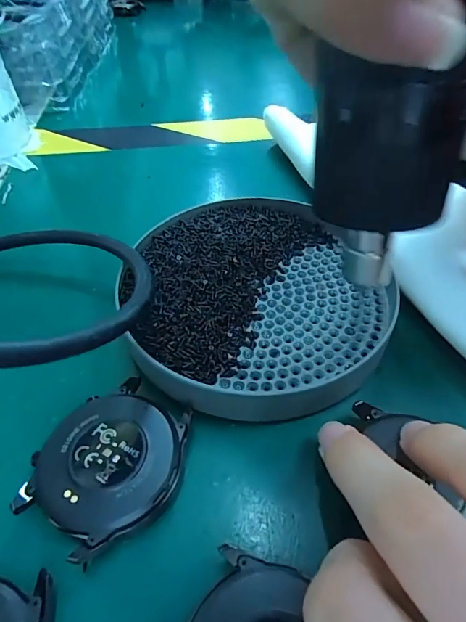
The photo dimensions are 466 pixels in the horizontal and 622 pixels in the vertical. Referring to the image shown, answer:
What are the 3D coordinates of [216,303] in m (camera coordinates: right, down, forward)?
(-0.007, -0.003, 0.172)

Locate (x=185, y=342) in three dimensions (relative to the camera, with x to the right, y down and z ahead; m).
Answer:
(-0.018, 0.012, 0.157)

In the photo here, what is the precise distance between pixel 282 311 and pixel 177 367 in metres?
0.051

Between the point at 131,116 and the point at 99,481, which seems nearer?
the point at 99,481

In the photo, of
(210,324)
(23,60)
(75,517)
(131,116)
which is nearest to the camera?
(75,517)

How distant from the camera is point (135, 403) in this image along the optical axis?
0.472ft

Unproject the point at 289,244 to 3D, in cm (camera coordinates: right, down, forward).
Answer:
(2.7, -3.2, 20.0)

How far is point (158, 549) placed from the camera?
0.411ft

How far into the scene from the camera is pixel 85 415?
14.1cm

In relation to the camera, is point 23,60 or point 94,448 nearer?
point 94,448

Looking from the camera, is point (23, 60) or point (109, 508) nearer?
point (109, 508)

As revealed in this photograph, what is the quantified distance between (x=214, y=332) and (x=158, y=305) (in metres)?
0.025

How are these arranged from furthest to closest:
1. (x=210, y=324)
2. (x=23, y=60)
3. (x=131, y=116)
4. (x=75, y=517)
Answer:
(x=131, y=116), (x=23, y=60), (x=210, y=324), (x=75, y=517)

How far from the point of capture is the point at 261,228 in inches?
8.00

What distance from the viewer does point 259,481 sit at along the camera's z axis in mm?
137

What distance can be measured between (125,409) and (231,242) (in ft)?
0.300

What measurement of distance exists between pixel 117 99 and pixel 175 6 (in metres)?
0.202

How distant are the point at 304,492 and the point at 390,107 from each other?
4.72 inches

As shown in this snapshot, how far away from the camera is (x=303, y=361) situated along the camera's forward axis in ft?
0.517

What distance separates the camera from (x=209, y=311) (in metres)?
0.169

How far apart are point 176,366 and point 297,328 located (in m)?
0.051

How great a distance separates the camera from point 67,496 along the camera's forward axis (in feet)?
0.404

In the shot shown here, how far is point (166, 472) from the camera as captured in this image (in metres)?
0.128
